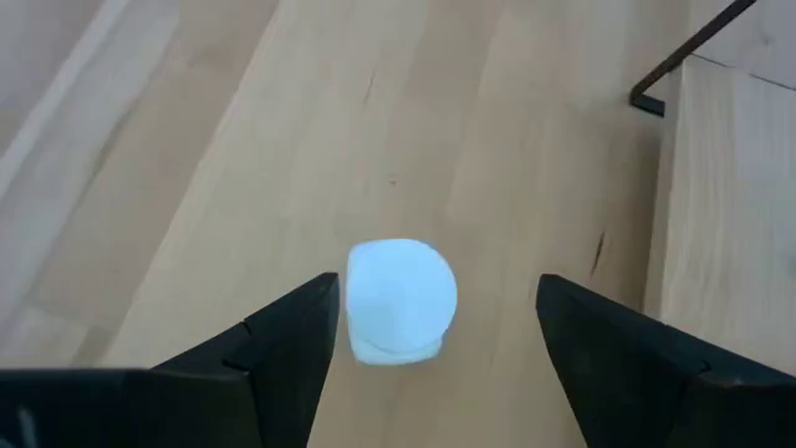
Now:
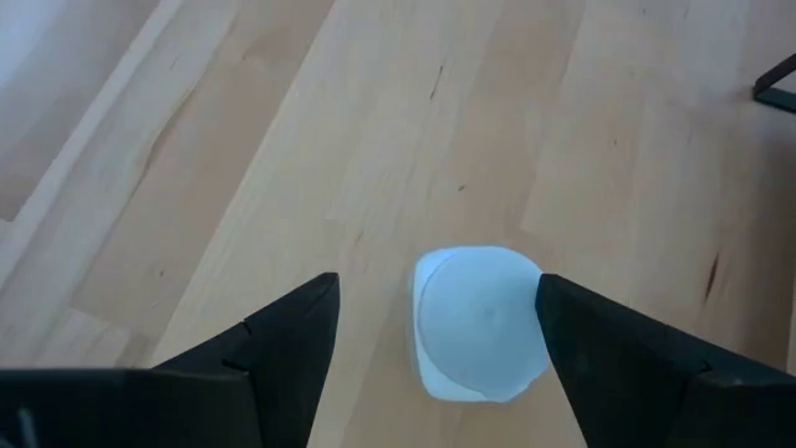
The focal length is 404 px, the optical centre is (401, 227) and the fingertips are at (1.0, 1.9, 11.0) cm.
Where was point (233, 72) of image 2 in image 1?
[179, 78]
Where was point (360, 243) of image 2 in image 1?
[302, 236]
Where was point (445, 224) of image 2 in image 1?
[379, 216]
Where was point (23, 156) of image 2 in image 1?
out of view
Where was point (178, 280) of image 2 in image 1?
[133, 277]
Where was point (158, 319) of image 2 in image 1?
[115, 314]
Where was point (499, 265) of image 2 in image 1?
[417, 255]
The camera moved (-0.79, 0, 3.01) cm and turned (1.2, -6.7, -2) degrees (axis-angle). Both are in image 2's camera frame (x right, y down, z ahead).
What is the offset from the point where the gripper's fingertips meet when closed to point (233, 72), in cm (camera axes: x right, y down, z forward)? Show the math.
Same point in image 1: (179, 78)
Lens distortion: small, but there's too little parallax to triangulate reliably
Depth ≈ 22.2 cm
Right of the camera ≈ -9.4 cm
Down from the camera ≈ -8.6 cm
From the fingertips = (right, down, depth) - fingertips = (-9.4, -8.6, 22.2) - (1.0, 1.9, 11.0) = (-10.4, -10.5, 11.2) cm
Would the fingertips close on that exact spot? no
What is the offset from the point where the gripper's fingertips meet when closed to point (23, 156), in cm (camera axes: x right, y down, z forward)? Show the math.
Same point in image 1: out of view, so can't triangulate
Depth ≈ 20.5 cm
Right of the camera ≈ -19.5 cm
Down from the camera ≈ -3.7 cm
From the fingertips = (right, down, depth) - fingertips = (-19.5, -3.7, 20.5) - (1.0, 1.9, 11.0) = (-20.5, -5.6, 9.5) cm
Would the fingertips close on that exact spot? no
